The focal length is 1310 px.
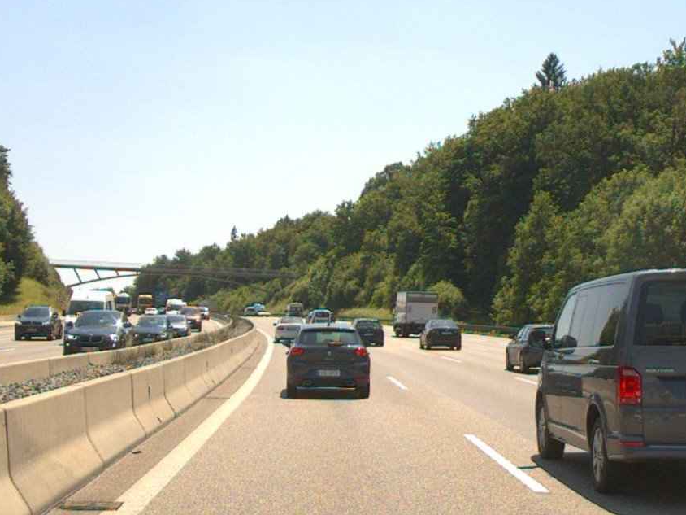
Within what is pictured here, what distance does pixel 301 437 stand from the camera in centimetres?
1755

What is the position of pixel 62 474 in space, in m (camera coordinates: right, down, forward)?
(-2.40, 1.78, 11.28)

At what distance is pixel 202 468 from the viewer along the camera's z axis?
44.9 feet

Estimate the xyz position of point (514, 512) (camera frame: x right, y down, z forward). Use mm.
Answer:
(1398, 1979, 10563)

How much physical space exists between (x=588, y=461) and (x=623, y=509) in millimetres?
2686

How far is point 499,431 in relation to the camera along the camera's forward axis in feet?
61.0

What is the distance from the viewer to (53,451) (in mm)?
11286

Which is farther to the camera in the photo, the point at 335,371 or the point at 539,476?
the point at 335,371

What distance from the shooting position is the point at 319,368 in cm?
2465

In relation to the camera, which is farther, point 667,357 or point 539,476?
point 539,476

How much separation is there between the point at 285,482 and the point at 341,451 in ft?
10.5

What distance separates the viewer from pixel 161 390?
19.5m

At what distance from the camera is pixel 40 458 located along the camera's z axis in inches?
424

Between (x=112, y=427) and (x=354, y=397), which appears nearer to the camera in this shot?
(x=112, y=427)

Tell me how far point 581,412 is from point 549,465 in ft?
4.49

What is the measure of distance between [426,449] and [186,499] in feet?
17.0

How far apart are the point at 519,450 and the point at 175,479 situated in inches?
193

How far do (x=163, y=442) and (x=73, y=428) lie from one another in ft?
14.0

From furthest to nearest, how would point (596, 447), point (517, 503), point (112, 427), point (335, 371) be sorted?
point (335, 371) > point (112, 427) > point (596, 447) > point (517, 503)

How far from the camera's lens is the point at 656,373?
10.1m

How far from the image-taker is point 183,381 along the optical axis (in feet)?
75.3

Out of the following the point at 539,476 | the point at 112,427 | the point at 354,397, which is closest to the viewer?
the point at 539,476

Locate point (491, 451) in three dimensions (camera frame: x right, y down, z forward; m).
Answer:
(1.79, 2.23, 15.74)
